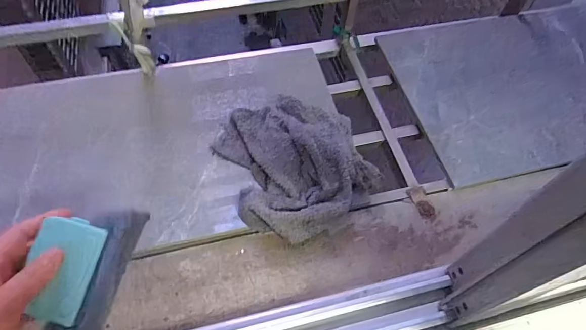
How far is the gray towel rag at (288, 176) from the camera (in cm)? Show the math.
Opposite edges: (238, 108), (313, 237)
Actual size ≈ 20.6 cm
Size in the image = √((313 - 238)² + (237 - 108)²) = 149 px
Focal length ≈ 390 px
Depth = focal length × actual size / size in the image = 390 × 20.6 / 149 = 53.9 cm
